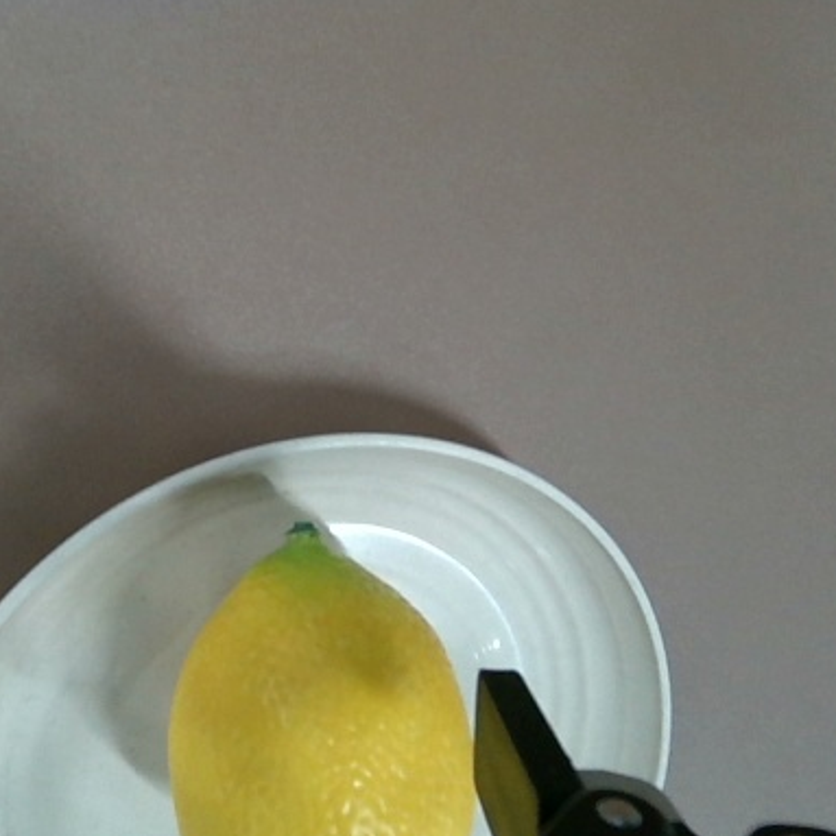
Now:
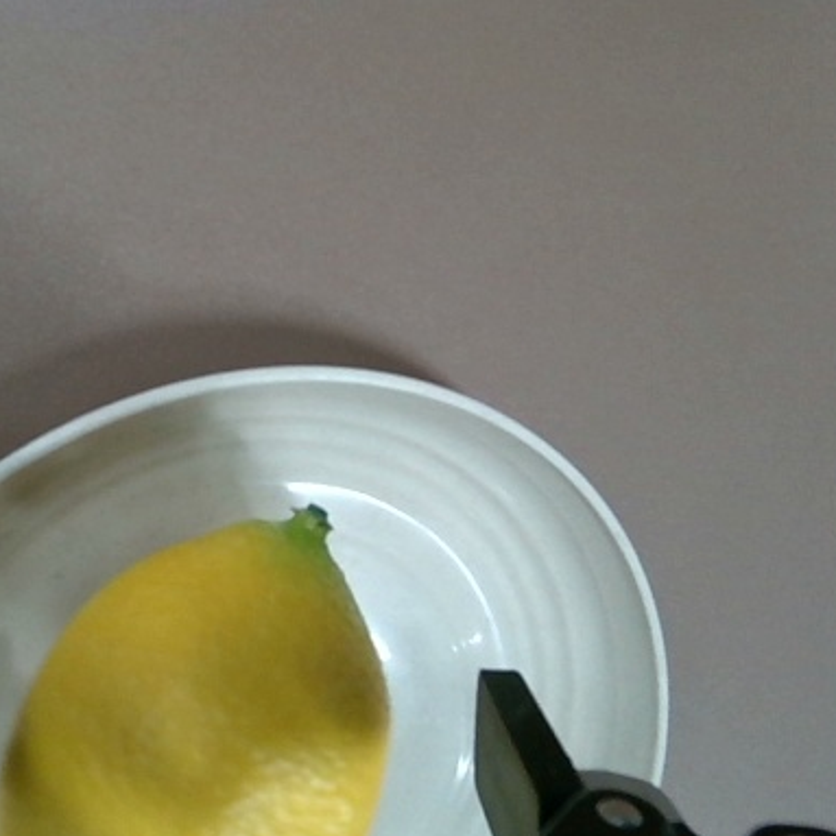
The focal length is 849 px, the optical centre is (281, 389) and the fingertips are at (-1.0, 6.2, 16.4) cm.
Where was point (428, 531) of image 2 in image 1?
[463, 568]
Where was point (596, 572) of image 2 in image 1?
[611, 611]
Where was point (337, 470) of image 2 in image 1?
[386, 513]
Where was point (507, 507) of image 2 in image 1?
[534, 549]
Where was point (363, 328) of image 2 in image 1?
[411, 386]
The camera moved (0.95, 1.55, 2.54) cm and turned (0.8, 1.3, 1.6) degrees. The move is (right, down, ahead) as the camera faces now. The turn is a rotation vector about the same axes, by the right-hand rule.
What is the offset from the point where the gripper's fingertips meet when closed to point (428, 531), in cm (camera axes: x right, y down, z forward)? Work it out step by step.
In image 1: (463, 568)
Lens distortion: small
Without the rotation = (463, 568) rotated by (-0.8, -1.3, -1.6) degrees = (449, 575)
Disparity in y = 575 - 531 = 44 px
Pixels from centre = 575 - 389 = 186 px
Depth = (focal length * move down - pixels from centre * move ahead) / disparity = (849 * 1.55 - 186 * 2.54) / 44 = (1315.95 - 472.44) / 44 = 843.51 / 44 = 19.2 cm
Right of the camera = (x - centre x) * depth / focal length = (428 - 281) * 19.2 / 849 = 3.3 cm
Down from the camera = (y - centre y) * depth / focal length = (531 - 389) * 19.2 / 849 = 3.2 cm
Offset = (right, down, depth) - fingertips = (3.3, 3.2, 19.2) - (-1.0, 6.2, 16.4) = (4.3, -3.0, 2.8) cm
Between the fingers? no
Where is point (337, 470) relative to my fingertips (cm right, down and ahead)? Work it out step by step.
In image 1: (386, 513)
Lens distortion: small
Without the rotation = (386, 513) rotated by (-0.8, -1.3, -1.6) degrees = (370, 522)
Disparity in y = 522 - 470 = 52 px
Pixels from centre = 522 - 389 = 133 px
Depth = (focal length * move down - pixels from centre * move ahead) / disparity = (849 * 1.55 - 133 * 2.54) / 52 = (1315.95 - 337.82) / 52 = 978.13 / 52 = 18.8 cm
Right of the camera = (x - centre x) * depth / focal length = (337 - 281) * 18.8 / 849 = 1.2 cm
Down from the camera = (y - centre y) * depth / focal length = (470 - 389) * 18.8 / 849 = 1.8 cm
Offset = (right, down, depth) - fingertips = (1.2, 1.8, 18.8) - (-1.0, 6.2, 16.4) = (2.2, -4.4, 2.4) cm
Between the fingers? no
